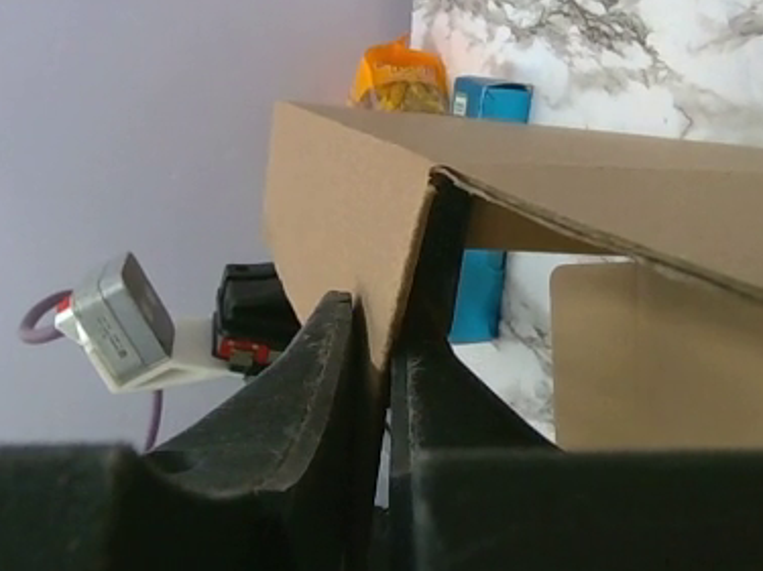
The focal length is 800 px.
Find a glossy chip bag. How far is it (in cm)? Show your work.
Pixel: (397, 78)
Endpoints: (358, 70), (444, 75)
Size in the image = √((444 − 358)² + (75 − 70)²) = 86 px
True size ≈ 7.2 cm
Depth = focal length × true size ÷ size in the image = 800 × 7.2 ÷ 86 = 67.0 cm
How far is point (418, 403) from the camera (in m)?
0.091
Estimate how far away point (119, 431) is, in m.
0.761
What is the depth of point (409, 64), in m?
0.677
